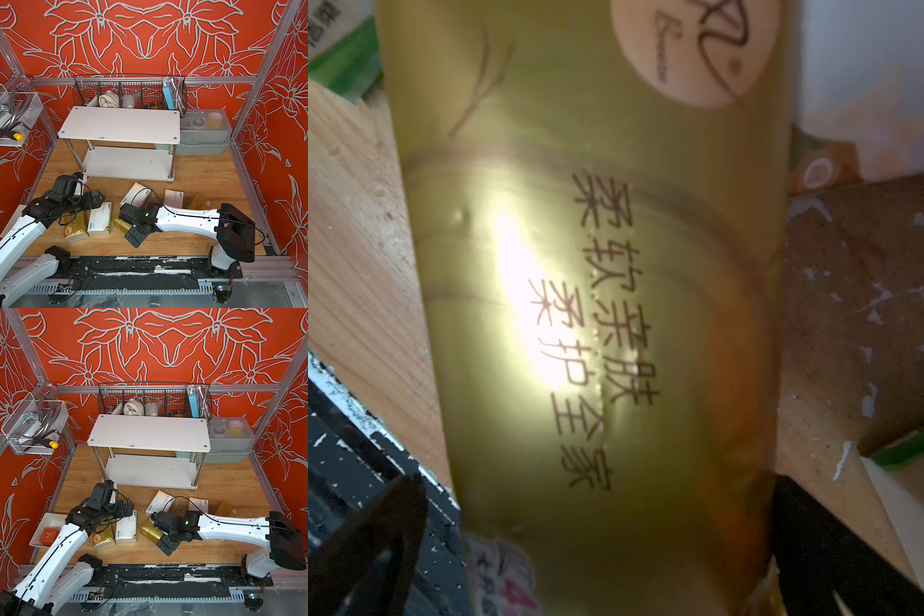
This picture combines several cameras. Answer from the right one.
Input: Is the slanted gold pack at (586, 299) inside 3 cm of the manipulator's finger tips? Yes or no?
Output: No
